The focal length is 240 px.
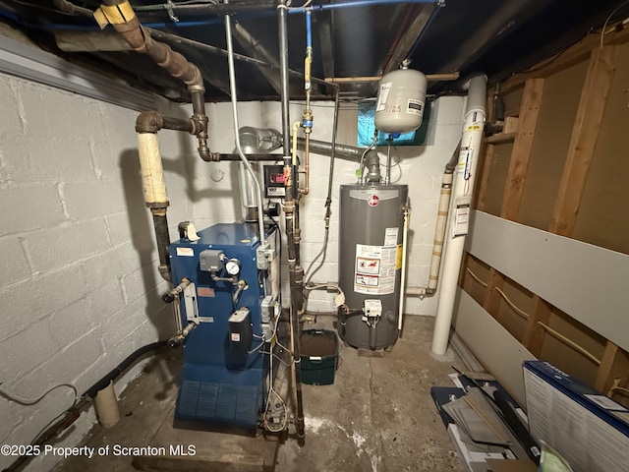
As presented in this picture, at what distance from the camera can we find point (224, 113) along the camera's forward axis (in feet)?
6.58

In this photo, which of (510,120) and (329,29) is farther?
(510,120)

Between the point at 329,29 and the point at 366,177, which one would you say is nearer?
the point at 329,29

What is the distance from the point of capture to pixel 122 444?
4.15 ft

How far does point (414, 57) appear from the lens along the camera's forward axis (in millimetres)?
1595

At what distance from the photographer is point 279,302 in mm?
1651

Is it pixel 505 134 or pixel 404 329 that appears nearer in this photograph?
pixel 505 134

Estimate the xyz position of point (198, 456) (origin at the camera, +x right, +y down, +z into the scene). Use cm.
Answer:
(-57, 108, 119)

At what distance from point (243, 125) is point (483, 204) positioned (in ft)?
6.67

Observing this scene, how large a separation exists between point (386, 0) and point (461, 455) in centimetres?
202

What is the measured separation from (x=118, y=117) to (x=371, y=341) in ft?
7.40

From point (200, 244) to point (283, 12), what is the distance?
3.25 feet

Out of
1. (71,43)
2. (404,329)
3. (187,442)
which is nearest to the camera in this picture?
(71,43)

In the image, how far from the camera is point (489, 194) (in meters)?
1.85

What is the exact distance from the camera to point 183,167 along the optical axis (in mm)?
2018

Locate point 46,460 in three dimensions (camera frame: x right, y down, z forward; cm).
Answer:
(-123, 103, 112)

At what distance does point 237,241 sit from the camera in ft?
4.09

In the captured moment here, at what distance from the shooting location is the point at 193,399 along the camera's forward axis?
1323 mm

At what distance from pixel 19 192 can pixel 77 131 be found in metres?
0.42

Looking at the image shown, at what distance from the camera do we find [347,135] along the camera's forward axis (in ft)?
6.60

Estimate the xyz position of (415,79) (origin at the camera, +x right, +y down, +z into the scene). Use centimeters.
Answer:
(56, -88, 136)

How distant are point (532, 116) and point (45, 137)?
2.51m

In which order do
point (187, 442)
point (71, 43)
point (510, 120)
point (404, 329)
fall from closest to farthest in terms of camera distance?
point (71, 43)
point (187, 442)
point (510, 120)
point (404, 329)
